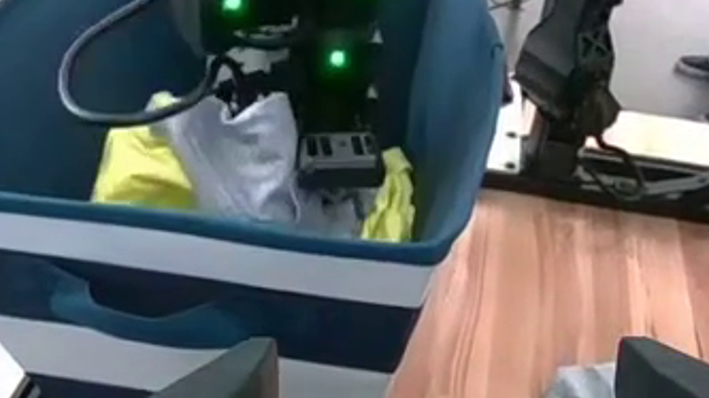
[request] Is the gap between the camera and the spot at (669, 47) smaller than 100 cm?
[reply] no
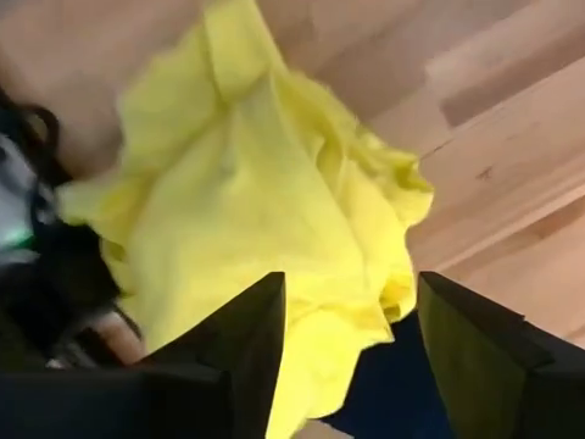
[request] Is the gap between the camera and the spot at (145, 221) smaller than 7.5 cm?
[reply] no
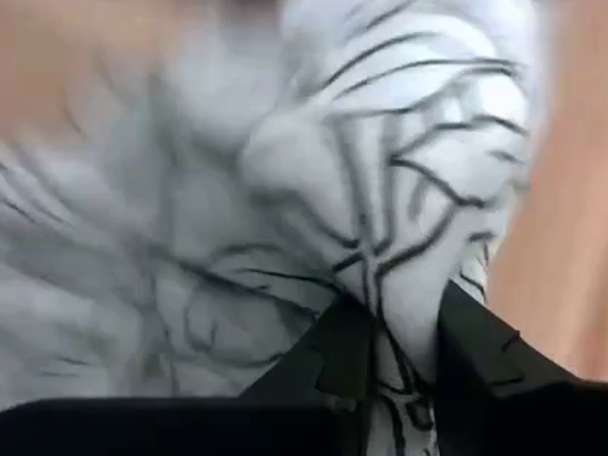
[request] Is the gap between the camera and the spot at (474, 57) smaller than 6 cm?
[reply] no
